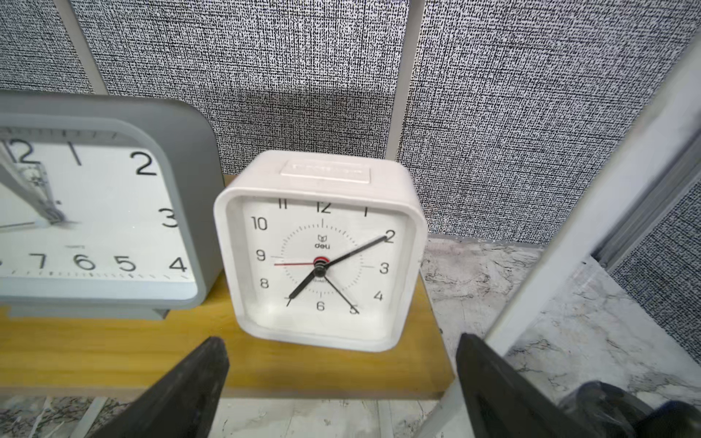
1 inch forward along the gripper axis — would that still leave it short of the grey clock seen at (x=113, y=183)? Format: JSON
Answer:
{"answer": true}
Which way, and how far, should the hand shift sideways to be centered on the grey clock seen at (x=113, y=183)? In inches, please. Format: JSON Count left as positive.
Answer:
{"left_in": 4.2}
